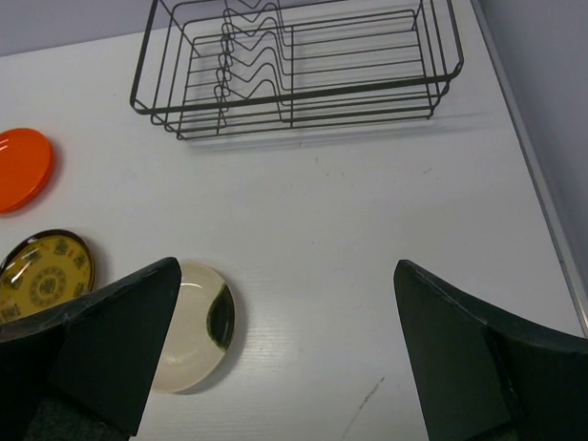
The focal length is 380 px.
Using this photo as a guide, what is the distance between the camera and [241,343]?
438mm

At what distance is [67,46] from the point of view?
2.298ft

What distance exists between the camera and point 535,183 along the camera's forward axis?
457 mm

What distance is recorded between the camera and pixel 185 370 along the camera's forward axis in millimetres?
435

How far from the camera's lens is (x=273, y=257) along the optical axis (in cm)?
47.3

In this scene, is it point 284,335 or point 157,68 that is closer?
point 284,335

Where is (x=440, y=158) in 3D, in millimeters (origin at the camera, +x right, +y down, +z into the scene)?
(192, -81, 487)

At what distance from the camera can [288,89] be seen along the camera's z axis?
0.570m

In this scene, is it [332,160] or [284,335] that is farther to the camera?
[332,160]

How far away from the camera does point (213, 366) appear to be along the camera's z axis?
1.410 ft

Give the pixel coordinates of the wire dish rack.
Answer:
[296,60]

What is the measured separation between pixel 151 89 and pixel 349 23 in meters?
0.344

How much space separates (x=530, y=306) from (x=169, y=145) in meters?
0.521

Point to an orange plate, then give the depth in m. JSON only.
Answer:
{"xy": [14, 169], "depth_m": 0.594}

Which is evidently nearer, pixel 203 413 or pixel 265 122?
pixel 203 413

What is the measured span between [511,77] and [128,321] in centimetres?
60.5

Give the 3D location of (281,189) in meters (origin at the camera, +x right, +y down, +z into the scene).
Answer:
(-0.017, -0.042, 0.509)

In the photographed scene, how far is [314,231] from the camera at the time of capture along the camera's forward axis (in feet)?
1.565

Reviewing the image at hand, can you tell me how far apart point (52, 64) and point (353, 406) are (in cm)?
75.9
